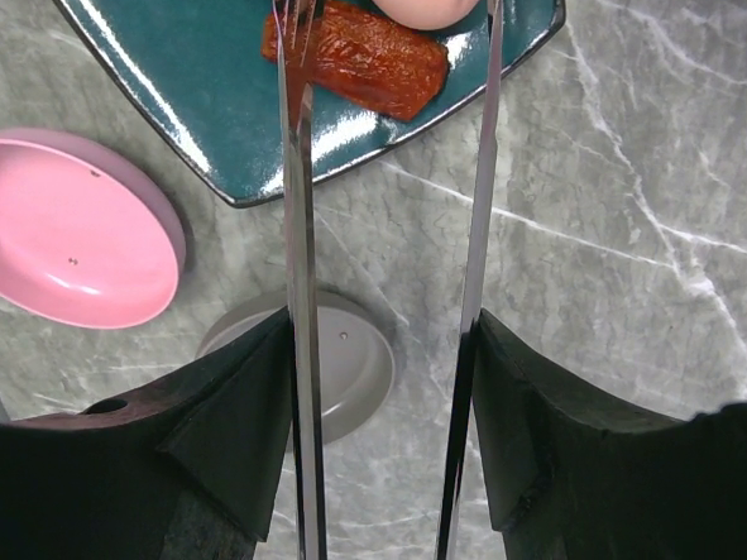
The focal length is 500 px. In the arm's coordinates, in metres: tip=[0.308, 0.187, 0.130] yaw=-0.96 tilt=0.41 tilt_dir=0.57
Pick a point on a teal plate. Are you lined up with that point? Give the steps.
Teal plate: at (171, 22)
Spot straight below the gripper: (389, 186)
Offset right in the picture ≈ -0.089 m
Offset up in the picture ≈ 0.078 m
Picture right, in the arm's axes = (cos(yaw), sin(yaw)) = (cos(-0.96), sin(-0.96)) = (0.574, -0.819)
Picture up, in the arm's axes = (-sin(yaw), cos(yaw)) = (0.819, 0.574)
Move = offset right × picture right + offset up × picture up = -0.089 × (0.574, -0.819) + 0.078 × (0.819, 0.574) = (0.013, 0.118) m
Target = tip + move = (0.308, 0.187) + (0.013, 0.118) = (0.321, 0.305) m
Distance to move = √(0.013² + 0.118²) = 0.119 m
Lined up (within 0.02 m)? 0.119 ≥ 0.02, so no
